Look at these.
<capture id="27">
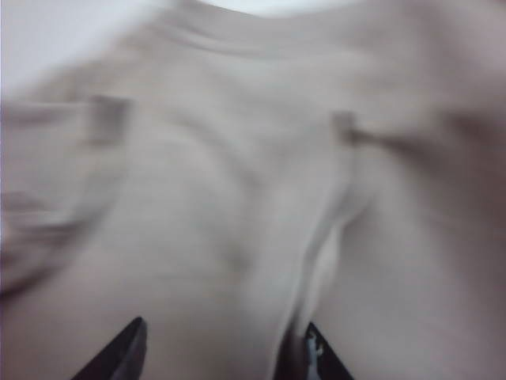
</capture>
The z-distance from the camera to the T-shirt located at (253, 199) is 0.20m.
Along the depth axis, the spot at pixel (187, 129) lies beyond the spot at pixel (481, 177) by 0.09m.
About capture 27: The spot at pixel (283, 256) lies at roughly 0.19m from the camera.
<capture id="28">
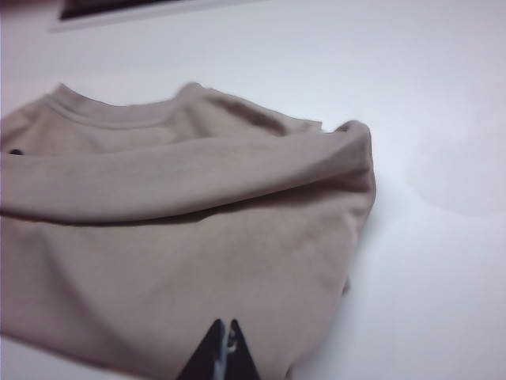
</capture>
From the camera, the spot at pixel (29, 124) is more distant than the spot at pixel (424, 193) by 0.16m.
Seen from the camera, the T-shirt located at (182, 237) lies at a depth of 0.29m.
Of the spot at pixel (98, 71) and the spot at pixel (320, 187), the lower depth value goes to the spot at pixel (320, 187).
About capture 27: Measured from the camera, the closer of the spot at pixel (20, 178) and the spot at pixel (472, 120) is the spot at pixel (472, 120).
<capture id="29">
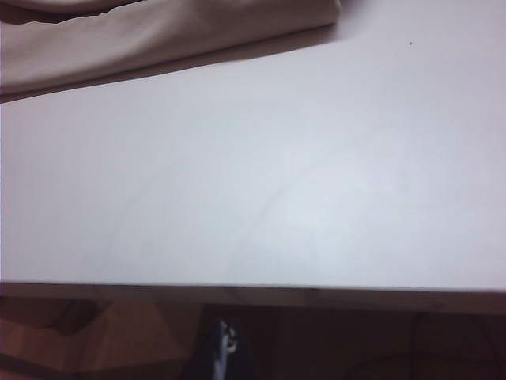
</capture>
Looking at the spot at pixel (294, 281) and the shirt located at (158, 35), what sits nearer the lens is the spot at pixel (294, 281).
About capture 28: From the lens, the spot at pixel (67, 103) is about 0.39m away.
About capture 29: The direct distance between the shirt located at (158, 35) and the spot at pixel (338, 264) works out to 0.26m.
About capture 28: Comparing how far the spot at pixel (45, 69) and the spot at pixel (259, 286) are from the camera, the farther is the spot at pixel (45, 69).
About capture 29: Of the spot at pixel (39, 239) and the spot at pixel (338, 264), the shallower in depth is the spot at pixel (338, 264).
